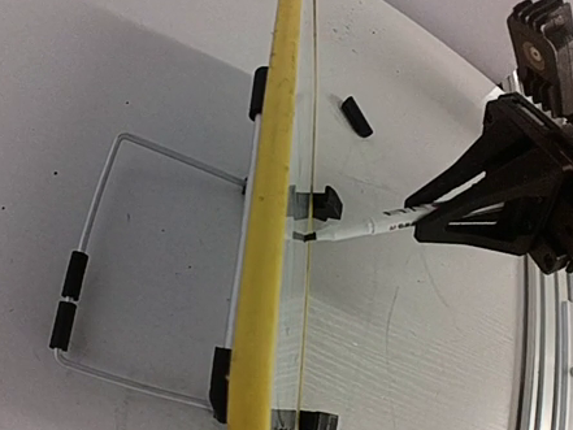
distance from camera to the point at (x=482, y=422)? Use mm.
About 324 millimetres from the camera.
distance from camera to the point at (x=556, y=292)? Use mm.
About 436 millimetres from the camera.
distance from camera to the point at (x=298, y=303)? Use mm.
About 299 millimetres from the camera.
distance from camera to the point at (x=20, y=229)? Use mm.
About 237 millimetres from the camera.
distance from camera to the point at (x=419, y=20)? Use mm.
About 620 millimetres from the camera.
